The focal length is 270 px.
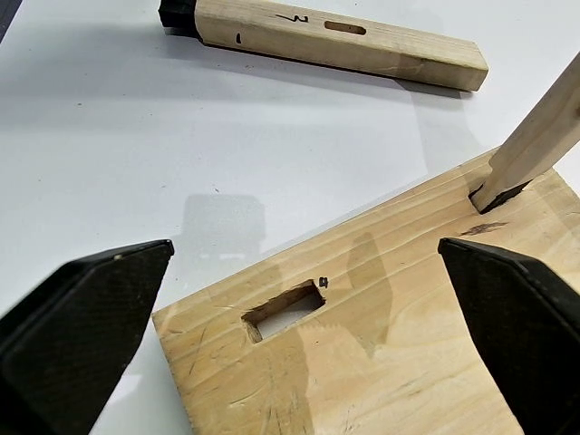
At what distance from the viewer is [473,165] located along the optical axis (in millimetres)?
167

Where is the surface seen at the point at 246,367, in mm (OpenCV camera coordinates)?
(-23, 57, 115)

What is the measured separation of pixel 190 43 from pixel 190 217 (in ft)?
0.473

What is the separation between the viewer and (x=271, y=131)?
0.615 ft

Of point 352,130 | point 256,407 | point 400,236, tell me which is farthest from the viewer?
point 352,130

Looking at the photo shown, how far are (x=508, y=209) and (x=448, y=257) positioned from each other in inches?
3.81

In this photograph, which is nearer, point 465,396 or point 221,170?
point 465,396

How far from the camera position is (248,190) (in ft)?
0.557

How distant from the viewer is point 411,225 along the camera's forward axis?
0.490 feet

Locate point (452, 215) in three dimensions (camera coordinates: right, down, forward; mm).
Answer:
(84, -9, 154)

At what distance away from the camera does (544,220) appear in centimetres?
15.8

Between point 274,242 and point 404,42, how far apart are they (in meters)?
0.177

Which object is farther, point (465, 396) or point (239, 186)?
point (239, 186)

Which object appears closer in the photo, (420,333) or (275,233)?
(420,333)

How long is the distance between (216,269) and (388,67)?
7.49 inches

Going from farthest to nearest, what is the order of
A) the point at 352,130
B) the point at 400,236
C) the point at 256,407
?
1. the point at 352,130
2. the point at 400,236
3. the point at 256,407

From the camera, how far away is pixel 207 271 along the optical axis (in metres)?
0.150

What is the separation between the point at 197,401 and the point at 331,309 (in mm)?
66

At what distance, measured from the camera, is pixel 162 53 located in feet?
0.672

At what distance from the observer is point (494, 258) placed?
0.235ft

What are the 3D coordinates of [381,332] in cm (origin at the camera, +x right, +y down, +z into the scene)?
(3.7, 4.6, 12.7)

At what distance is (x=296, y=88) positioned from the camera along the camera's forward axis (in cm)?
20.3

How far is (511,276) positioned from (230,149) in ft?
0.534
